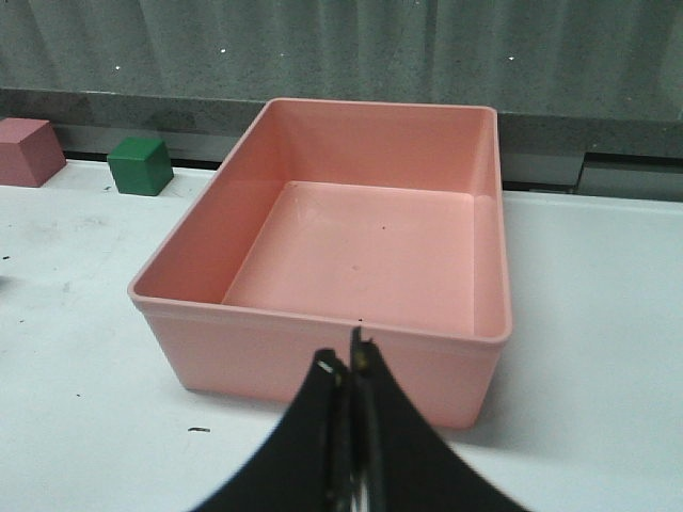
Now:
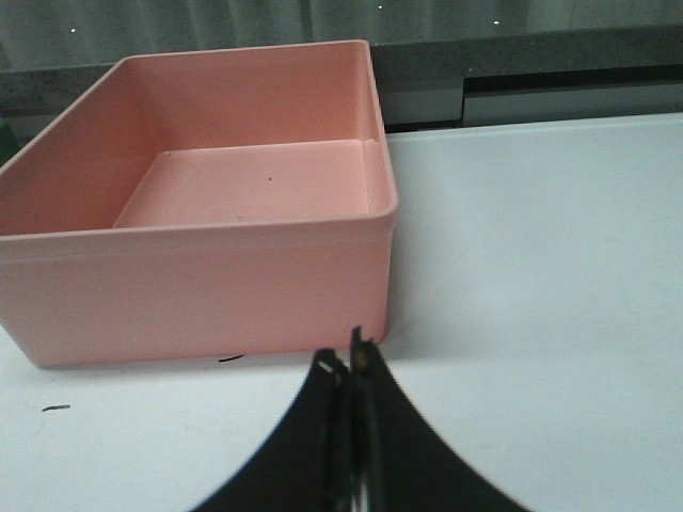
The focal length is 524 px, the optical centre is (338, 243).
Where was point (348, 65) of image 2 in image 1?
[473, 129]
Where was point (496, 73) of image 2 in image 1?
[622, 152]
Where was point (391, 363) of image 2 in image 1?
[476, 449]
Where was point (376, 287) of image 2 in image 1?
[478, 389]
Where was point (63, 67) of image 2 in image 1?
[217, 99]
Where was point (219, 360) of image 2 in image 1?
hidden
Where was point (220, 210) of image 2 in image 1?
[337, 255]
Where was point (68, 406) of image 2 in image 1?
[209, 431]
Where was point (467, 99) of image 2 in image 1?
[586, 169]
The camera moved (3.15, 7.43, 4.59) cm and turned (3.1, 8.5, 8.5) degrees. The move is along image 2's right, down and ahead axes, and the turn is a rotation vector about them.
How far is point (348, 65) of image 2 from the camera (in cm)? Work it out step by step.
Same point in image 1: (473, 129)
Lens distortion: small
Without the rotation = (473, 129) rotated by (-3.1, -8.5, -8.5) degrees = (376, 148)
Shift in y = 148 − 65 = 83 px
Pixels from centre = 148 − 243 = -95 px
Depth = (focal length × move down − pixels from centre × move ahead) ÷ shift = (524 × 7.43 − (-95) × 4.59) ÷ 83 = (3893.32 − (-436.05)) ÷ 83 = 4329.37 ÷ 83 = 52.2 cm
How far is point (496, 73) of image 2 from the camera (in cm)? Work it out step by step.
Same point in image 1: (622, 152)
Lens distortion: small
Without the rotation = (622, 152) rotated by (-3.1, -8.5, -8.5) degrees = (513, 153)
Shift in y = 153 − 73 = 80 px
Pixels from centre = 153 − 243 = -90 px
Depth = (focal length × move down − pixels from centre × move ahead) ÷ shift = (524 × 7.43 − (-90) × 4.59) ÷ 80 = (3893.32 − (-413.1)) ÷ 80 = 4306.42 ÷ 80 = 53.8 cm
